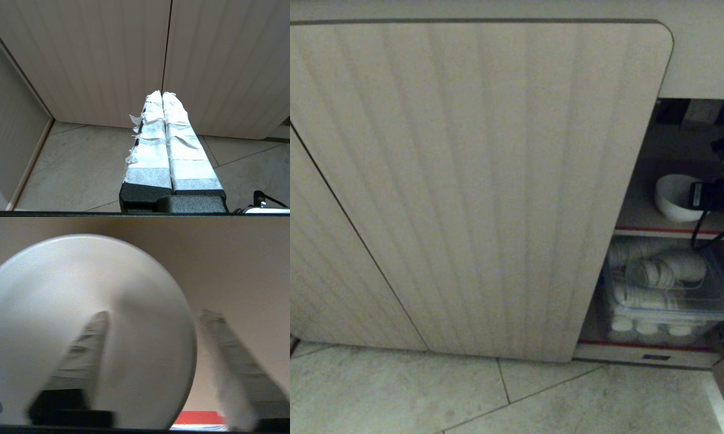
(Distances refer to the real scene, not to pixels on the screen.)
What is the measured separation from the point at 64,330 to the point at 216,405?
12.4cm

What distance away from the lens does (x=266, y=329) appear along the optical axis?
156mm

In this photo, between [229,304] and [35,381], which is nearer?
[35,381]

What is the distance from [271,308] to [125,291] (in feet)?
0.40

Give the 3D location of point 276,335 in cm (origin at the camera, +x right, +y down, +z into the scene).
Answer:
(10.4, 0.8, 15.5)

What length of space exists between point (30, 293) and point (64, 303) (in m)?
0.02

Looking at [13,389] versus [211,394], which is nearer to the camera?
[13,389]

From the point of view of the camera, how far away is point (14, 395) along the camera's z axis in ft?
0.31

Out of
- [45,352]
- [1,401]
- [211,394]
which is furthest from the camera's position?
[211,394]

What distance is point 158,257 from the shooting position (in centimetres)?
16.5

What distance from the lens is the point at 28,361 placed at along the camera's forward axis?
0.11 meters

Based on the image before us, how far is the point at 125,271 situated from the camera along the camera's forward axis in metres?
0.11

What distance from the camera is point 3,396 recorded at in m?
0.09

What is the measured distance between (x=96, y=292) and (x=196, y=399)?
107 mm

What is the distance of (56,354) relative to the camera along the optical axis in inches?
4.63

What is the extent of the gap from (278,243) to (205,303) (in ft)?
0.27

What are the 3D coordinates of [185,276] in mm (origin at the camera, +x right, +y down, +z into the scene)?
(33, -41, 163)

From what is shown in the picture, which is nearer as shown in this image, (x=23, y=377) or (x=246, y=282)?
(x=23, y=377)

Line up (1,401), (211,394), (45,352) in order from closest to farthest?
(1,401)
(45,352)
(211,394)

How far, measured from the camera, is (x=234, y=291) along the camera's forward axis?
161 millimetres

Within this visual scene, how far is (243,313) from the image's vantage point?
158 millimetres

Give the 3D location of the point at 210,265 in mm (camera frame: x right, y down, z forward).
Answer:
(55, -50, 165)

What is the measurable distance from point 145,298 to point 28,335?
0.07 metres
